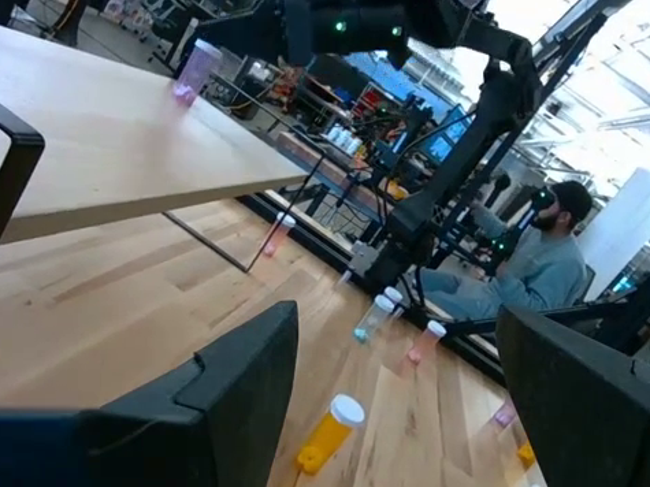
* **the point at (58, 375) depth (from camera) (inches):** 11.8
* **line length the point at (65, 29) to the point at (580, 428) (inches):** 198.1
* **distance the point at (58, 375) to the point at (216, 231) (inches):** 13.4
